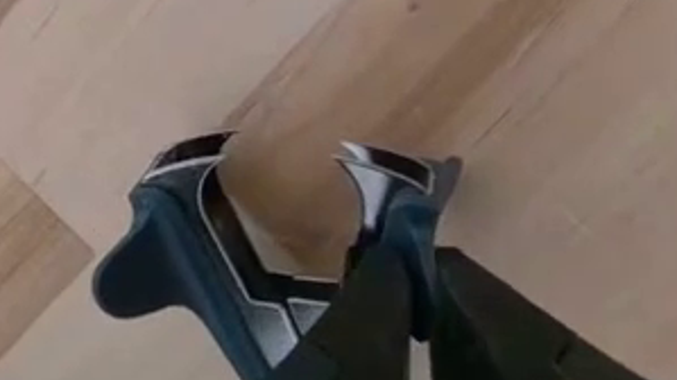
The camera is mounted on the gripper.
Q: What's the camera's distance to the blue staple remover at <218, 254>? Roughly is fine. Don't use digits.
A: One hundred nineteen millimetres.
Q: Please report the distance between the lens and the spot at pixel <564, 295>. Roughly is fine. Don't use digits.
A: One hundred twenty-six millimetres.
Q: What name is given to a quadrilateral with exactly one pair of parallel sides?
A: Such a quadrilateral is called a trapezoid, or a trapezium in British usage.
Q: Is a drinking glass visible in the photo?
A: No, none is visible.
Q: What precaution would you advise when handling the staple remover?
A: It should be held by its plastic grips, with fingers kept clear of the pointed metal jaws.
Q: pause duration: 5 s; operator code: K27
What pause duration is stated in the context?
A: The stated pause duration is 5 s.
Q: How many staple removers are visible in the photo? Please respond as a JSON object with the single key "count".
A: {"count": 1}
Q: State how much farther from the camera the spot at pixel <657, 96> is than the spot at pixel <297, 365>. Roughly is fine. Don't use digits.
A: Forty-four millimetres.
